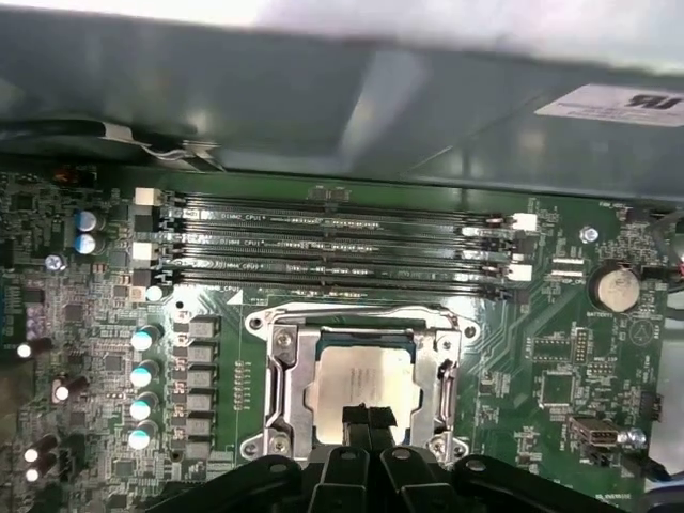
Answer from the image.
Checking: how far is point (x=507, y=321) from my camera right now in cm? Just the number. 19.2
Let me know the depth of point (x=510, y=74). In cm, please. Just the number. 6.6
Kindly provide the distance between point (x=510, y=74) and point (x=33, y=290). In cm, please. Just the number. 19.1
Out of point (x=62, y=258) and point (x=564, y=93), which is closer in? point (x=564, y=93)
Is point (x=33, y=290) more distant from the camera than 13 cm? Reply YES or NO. YES.
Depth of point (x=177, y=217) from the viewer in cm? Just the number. 17.0
